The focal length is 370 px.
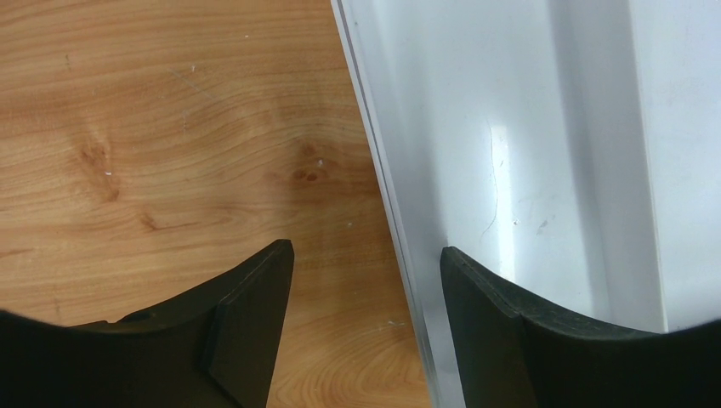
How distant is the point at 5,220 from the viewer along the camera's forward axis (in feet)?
0.533

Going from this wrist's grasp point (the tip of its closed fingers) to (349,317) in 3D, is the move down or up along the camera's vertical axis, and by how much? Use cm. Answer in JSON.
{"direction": "down", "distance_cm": 3.1}

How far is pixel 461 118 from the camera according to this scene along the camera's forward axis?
0.471ft

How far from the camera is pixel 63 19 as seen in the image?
0.145 meters

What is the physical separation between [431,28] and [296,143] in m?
0.069

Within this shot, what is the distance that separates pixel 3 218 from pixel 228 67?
12.4 centimetres

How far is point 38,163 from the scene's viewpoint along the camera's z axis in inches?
6.17

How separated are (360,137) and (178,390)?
109 mm

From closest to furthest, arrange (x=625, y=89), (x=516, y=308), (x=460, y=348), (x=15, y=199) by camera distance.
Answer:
(x=516, y=308), (x=460, y=348), (x=625, y=89), (x=15, y=199)

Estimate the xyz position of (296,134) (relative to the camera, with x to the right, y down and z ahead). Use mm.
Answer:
(-29, -30, 150)

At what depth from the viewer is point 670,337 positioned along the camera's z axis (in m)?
0.040

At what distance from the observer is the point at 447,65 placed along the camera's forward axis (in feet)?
0.459

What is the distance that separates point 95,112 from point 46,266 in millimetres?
76

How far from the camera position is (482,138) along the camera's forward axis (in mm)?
145

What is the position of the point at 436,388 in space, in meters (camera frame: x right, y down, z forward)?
(0.032, 0.083, 0.168)

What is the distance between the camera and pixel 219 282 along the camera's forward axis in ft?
0.327

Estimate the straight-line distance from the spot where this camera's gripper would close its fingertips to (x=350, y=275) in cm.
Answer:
1.7

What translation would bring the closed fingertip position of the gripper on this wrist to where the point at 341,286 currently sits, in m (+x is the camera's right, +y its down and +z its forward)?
(-0.011, 0.016, 0.012)

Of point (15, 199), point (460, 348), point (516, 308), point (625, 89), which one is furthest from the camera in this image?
point (15, 199)

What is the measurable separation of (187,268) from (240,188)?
0.045 m

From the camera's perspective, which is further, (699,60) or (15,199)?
(15,199)

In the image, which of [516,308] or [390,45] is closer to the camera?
[516,308]

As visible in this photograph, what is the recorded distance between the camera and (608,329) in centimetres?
7.1

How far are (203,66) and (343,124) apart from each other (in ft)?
0.198

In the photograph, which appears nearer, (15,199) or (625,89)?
(625,89)

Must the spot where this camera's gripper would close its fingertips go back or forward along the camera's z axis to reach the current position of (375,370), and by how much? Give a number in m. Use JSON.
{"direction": "forward", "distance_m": 0.019}

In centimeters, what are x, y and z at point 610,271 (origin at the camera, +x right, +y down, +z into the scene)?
(10.4, 2.7, 15.4)
